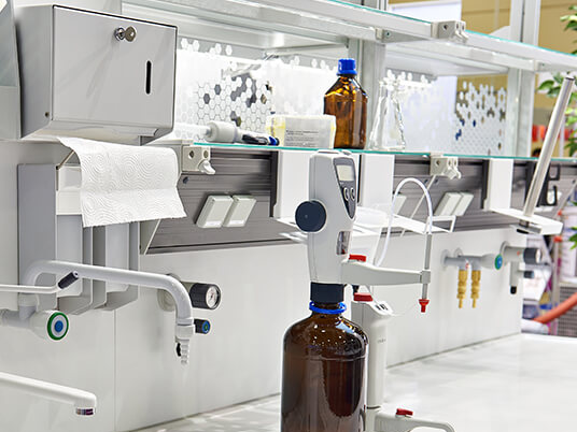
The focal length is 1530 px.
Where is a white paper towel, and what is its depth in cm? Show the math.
Location: (126, 182)
Opposite edges: (60, 141), (179, 196)
Apparent span = √((179 − 60)² + (196 − 141)²) = 131 px
Real span ≈ 20.5 cm
Depth = focal length × real span / apparent span = 1530 × 20.5 / 131 = 239.4 cm
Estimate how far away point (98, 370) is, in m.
2.716
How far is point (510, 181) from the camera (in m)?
3.525
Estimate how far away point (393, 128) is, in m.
3.219
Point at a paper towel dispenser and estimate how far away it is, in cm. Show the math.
Location: (95, 74)
Opposite edges: (18, 53), (173, 96)
Apparent span = √((173 − 18)² + (96 − 53)²) = 161 px
Real span ≈ 24.7 cm
Depth = focal length × real span / apparent span = 1530 × 24.7 / 161 = 234.7 cm
